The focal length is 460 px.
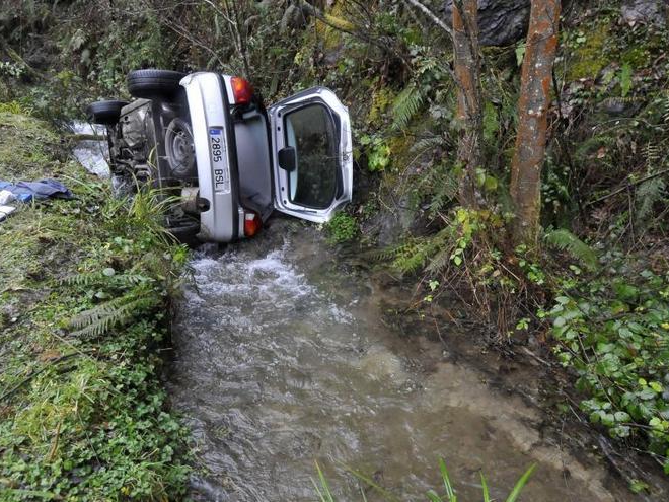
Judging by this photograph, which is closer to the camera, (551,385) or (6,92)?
(551,385)

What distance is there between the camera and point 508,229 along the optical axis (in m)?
3.45

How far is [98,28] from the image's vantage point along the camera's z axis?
1015 cm

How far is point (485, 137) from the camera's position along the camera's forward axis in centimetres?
370

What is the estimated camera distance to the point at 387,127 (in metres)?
4.99

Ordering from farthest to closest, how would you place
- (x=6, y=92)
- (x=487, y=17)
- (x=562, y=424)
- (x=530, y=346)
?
(x=6, y=92) > (x=487, y=17) > (x=530, y=346) > (x=562, y=424)

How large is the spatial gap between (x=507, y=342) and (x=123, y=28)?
9.80 meters

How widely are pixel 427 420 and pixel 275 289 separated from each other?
2057mm

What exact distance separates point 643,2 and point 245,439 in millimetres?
4621

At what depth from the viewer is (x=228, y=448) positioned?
8.89ft

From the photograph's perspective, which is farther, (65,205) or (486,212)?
(65,205)

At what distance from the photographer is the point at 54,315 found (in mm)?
2983

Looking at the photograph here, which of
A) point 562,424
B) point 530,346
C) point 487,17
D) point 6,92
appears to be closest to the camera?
point 562,424

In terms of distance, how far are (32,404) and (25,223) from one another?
2193mm

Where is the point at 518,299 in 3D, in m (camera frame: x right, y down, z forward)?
(1.30, 0.34, 3.29)

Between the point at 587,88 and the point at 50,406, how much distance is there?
4.47 m

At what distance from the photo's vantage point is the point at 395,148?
15.9ft

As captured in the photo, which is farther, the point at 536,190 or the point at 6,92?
the point at 6,92

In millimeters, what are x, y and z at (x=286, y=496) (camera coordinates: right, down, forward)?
(-256, 1297, 2443)

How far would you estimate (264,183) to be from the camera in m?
5.13

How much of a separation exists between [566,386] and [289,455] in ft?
5.80

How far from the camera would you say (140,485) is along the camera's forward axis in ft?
6.82

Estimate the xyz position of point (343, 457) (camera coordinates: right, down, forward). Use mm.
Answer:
(48, 1186, 2655)
